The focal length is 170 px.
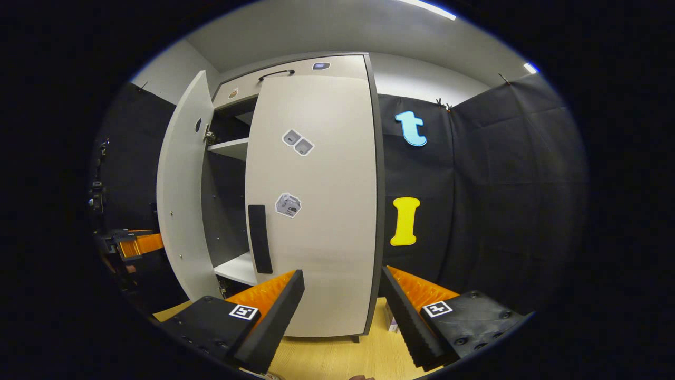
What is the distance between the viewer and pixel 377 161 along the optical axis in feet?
1.066

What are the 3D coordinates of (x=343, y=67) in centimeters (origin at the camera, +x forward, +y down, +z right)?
(34.7, -40.0, 1.1)

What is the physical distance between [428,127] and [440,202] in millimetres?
577

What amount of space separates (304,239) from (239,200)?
0.440 m

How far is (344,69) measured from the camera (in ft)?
1.136

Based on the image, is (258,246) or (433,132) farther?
(433,132)

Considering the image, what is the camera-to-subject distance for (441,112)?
967 millimetres

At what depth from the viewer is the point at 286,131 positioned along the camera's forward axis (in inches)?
12.24

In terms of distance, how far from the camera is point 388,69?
3.616ft

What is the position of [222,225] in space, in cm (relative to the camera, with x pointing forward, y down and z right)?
(47.7, 12.4, -40.2)

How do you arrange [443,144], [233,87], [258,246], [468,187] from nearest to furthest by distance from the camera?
[258,246] → [233,87] → [468,187] → [443,144]

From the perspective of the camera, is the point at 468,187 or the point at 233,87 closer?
the point at 233,87

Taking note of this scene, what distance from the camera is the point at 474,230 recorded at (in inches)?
28.50

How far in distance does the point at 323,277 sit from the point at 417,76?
1886 millimetres

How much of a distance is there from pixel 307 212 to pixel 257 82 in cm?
45.9

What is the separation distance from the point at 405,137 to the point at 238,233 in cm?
107.3

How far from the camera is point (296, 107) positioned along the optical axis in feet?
1.026

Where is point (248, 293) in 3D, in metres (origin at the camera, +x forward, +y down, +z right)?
(0.087, 0.080, -0.064)

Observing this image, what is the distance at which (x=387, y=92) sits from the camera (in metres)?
1.030

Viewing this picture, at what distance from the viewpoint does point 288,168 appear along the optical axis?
0.314 m

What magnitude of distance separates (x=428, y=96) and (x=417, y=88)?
4.62 inches

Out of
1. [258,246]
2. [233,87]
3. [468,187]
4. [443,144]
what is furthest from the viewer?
[443,144]
